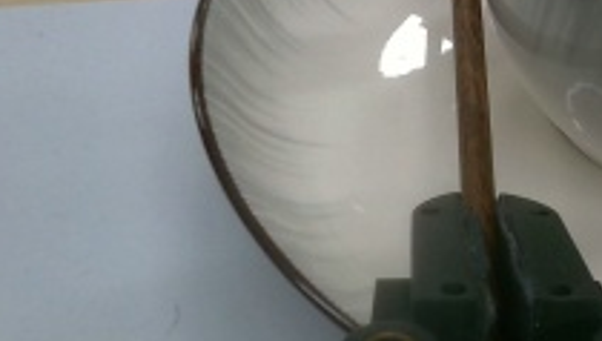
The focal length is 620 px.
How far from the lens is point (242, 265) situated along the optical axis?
14.1cm

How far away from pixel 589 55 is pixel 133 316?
10.3 cm

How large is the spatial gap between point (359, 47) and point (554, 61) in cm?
6.9

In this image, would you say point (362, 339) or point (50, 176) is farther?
point (50, 176)

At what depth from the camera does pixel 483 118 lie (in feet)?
0.384

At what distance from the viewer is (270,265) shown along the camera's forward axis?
141mm

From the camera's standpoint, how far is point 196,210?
0.493 feet

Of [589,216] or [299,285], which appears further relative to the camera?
[589,216]

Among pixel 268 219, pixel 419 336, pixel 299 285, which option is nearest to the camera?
pixel 419 336

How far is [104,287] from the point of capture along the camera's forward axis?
139 mm

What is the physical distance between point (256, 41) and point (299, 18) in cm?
1.8

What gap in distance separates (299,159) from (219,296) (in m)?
0.035

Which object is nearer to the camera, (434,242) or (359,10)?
(434,242)

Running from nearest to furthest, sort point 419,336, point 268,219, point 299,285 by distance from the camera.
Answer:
point 419,336
point 299,285
point 268,219

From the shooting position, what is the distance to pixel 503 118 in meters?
0.156

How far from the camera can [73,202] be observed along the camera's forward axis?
0.152 meters

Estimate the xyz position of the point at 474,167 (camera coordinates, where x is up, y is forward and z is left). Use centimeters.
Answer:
(0.1, 11.1, -3.2)

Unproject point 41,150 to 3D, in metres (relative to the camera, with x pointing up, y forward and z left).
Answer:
(0.004, 0.161, 0.059)

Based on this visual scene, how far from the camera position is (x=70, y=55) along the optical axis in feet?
0.589

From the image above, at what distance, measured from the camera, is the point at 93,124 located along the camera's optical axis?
165mm

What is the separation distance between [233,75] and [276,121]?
1.4 cm

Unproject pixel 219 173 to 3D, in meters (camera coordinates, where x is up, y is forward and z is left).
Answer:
(-0.001, 0.115, 0.014)

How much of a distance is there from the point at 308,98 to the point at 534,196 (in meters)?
0.060
